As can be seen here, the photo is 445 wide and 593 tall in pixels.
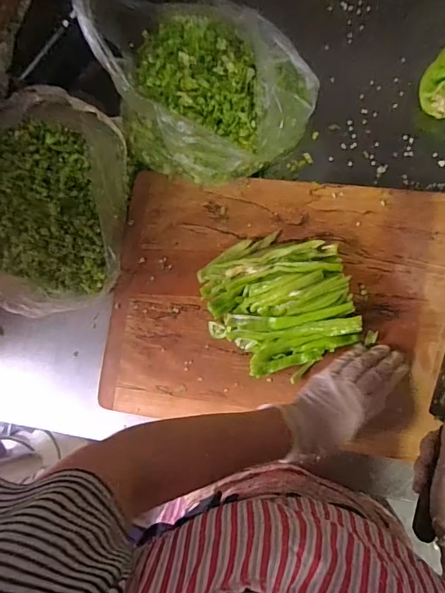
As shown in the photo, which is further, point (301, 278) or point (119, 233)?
point (119, 233)

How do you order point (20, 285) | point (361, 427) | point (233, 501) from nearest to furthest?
point (233, 501)
point (361, 427)
point (20, 285)

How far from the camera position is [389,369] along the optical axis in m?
0.48

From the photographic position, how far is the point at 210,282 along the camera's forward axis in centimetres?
56.8

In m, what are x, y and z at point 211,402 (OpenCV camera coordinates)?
(-0.010, 0.142, 0.555)

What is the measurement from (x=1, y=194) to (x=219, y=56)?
342 mm

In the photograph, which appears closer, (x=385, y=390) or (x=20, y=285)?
(x=385, y=390)

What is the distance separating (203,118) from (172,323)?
0.883 ft

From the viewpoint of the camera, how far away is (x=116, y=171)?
0.64m

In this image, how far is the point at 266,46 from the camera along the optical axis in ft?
1.85

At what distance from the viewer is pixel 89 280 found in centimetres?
64.0

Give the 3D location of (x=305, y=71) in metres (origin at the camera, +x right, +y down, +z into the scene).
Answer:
(0.104, -0.264, 0.524)

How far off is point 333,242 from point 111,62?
0.31m

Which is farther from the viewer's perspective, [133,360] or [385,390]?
[133,360]

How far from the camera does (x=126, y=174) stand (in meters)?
0.64

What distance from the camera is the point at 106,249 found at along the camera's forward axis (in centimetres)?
63.2

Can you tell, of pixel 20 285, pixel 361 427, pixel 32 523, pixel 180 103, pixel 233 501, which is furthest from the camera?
pixel 20 285

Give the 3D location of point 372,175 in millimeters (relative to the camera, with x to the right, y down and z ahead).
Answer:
(216, -168, 592)

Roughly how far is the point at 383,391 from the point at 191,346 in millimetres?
259

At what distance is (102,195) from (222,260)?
0.19 metres

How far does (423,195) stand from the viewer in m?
0.53

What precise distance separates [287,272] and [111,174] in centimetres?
28.6

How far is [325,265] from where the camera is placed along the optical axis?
0.52m
